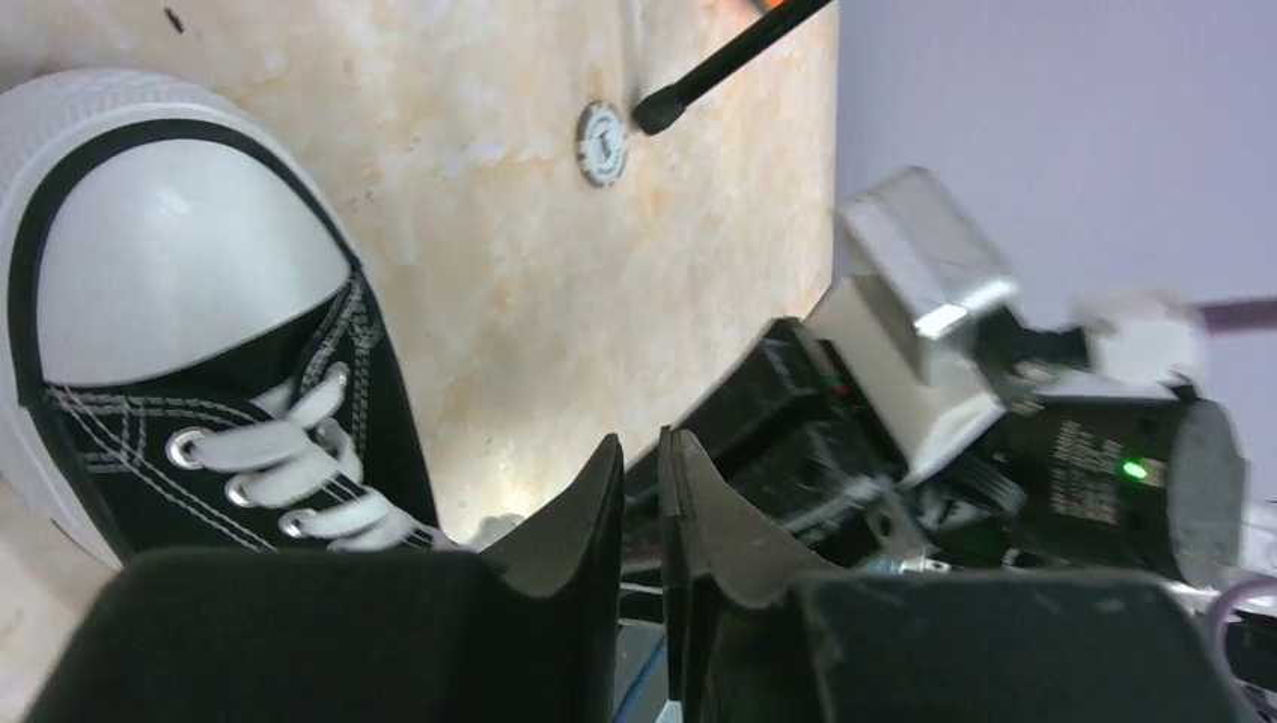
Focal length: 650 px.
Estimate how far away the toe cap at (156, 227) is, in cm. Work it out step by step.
Real size ≈ 4.2 cm
Opposite edges: (125, 153), (211, 355)
Size in the image = √((211 - 125)² + (355 - 153)²) = 220 px
Distance = focal length × real size / size in the image = 650 × 4.2 / 220 = 12.4 cm
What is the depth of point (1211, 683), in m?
0.030
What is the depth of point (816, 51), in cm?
58.1
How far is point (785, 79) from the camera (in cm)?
52.5
